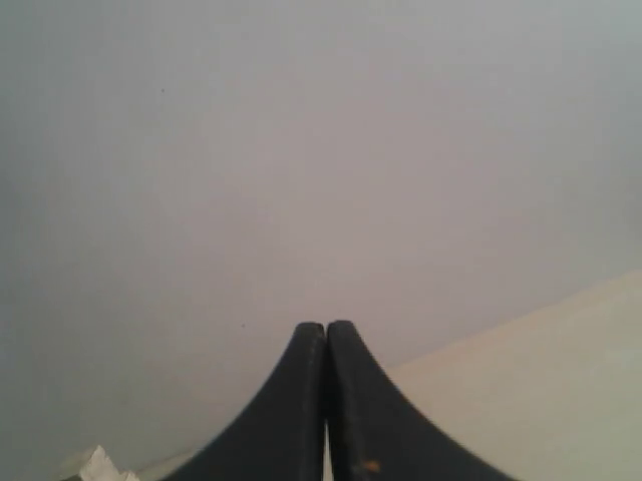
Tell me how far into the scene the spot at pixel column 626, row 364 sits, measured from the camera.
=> Somewhere near 574 millimetres.
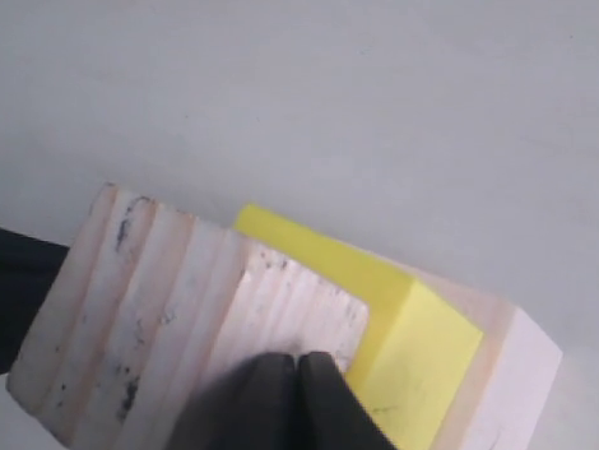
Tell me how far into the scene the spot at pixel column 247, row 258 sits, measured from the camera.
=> Somewhere near 109 millimetres.
